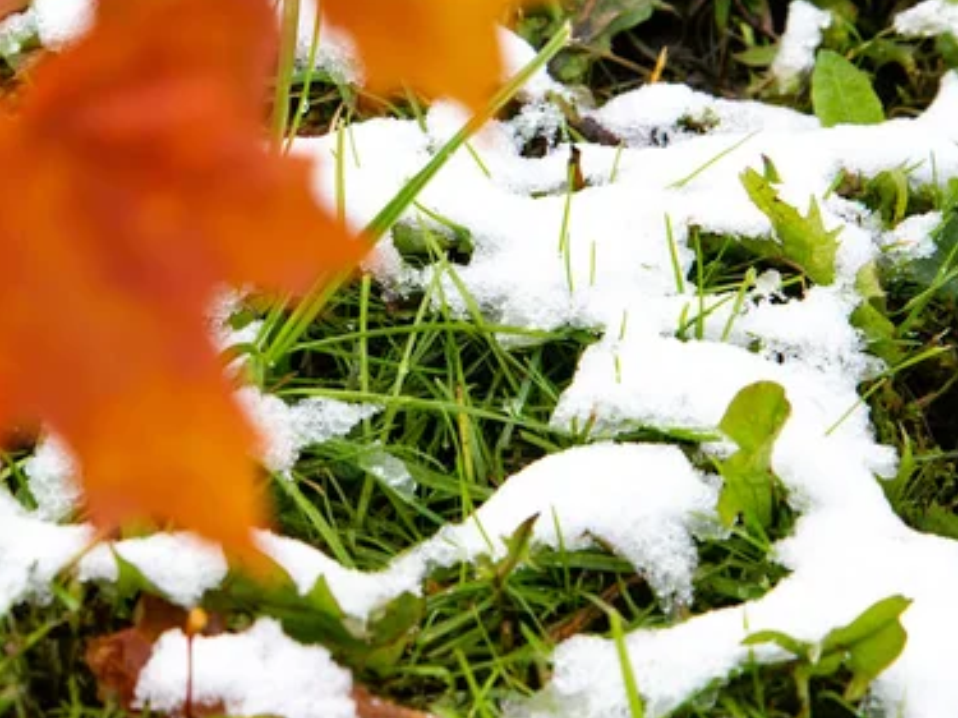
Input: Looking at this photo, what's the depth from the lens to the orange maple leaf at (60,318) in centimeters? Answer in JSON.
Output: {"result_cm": 31.9}
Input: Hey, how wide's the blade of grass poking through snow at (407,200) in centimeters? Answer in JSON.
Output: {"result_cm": 0.4}
